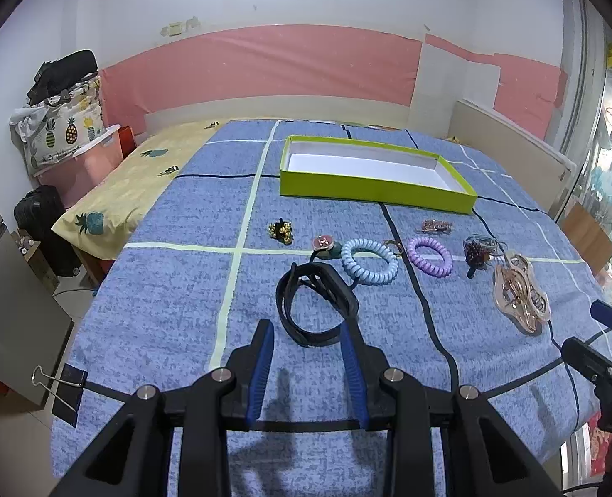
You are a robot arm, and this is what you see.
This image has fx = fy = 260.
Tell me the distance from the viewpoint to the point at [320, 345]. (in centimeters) 16.7 centimeters
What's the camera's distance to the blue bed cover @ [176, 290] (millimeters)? 195 millimeters
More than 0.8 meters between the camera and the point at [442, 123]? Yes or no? yes
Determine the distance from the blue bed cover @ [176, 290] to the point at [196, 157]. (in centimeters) 29.7 centimeters
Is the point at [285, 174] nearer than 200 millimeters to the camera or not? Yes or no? no
